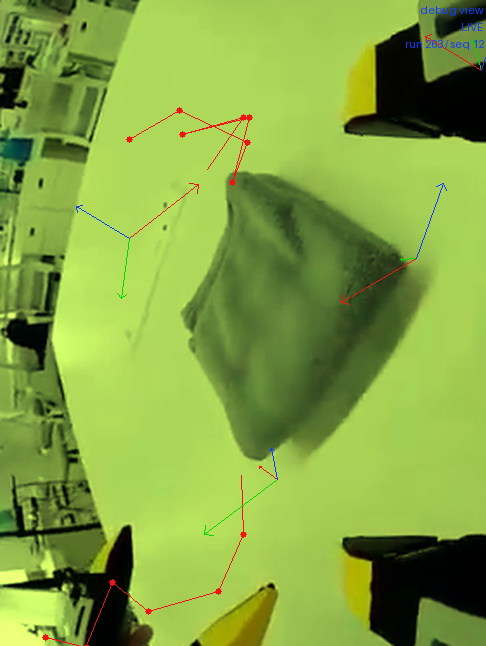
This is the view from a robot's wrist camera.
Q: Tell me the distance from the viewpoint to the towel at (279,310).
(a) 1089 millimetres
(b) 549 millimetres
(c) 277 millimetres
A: c
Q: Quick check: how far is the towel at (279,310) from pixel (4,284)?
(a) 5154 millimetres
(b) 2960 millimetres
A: b
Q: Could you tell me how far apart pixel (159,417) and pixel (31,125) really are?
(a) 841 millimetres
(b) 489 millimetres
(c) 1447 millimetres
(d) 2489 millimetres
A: d
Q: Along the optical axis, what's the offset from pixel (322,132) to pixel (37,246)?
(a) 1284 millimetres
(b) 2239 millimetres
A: b
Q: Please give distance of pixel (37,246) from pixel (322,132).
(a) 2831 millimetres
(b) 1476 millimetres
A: a
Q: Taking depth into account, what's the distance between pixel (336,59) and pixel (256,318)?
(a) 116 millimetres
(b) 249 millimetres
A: b
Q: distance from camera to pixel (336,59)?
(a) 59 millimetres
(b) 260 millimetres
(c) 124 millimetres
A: b
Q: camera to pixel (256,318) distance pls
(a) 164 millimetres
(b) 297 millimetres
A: b
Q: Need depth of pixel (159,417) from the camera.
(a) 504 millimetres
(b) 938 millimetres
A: a
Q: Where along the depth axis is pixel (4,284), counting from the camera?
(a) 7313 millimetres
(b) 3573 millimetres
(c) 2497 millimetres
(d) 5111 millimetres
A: c
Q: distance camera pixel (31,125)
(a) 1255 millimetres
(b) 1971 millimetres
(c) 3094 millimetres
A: b
